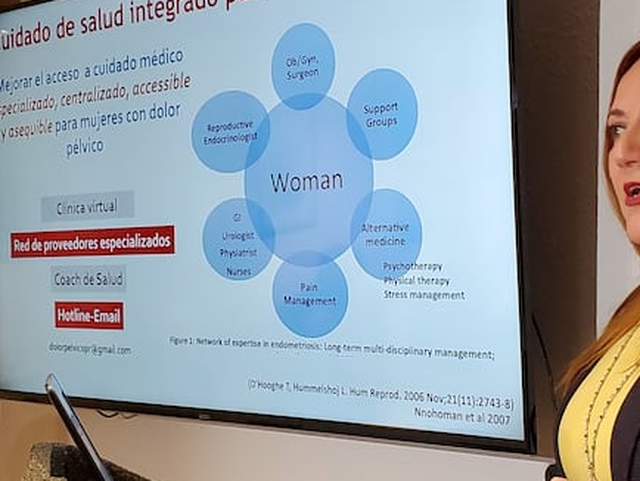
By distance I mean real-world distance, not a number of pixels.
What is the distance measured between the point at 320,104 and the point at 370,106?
14 cm

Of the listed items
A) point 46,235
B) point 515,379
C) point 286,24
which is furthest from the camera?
point 46,235

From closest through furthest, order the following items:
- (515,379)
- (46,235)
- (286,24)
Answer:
1. (515,379)
2. (286,24)
3. (46,235)

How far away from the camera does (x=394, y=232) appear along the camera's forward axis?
227 centimetres

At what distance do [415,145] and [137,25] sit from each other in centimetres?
89

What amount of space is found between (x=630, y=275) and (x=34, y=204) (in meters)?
1.62

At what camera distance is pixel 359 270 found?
2335 millimetres

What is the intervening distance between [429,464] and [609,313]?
1.71ft

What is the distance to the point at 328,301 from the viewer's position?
2390mm

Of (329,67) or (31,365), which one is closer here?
(329,67)

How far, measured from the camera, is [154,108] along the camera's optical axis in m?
2.75

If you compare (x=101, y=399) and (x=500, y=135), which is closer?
(x=500, y=135)

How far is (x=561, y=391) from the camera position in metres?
1.62

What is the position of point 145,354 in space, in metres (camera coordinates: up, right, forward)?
(-0.27, -0.41, 2.77)

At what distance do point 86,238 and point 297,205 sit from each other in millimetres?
723

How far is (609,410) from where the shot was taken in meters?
1.36

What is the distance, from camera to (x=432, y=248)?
87.2 inches

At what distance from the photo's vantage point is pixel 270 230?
2.50m

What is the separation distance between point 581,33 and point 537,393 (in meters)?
0.71

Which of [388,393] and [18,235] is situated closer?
[388,393]

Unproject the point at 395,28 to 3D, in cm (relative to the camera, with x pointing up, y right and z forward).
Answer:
(41, 15, 226)

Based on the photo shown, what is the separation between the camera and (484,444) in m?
2.13

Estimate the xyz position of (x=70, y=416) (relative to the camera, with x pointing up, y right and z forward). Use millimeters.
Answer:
(-226, -320, 1517)
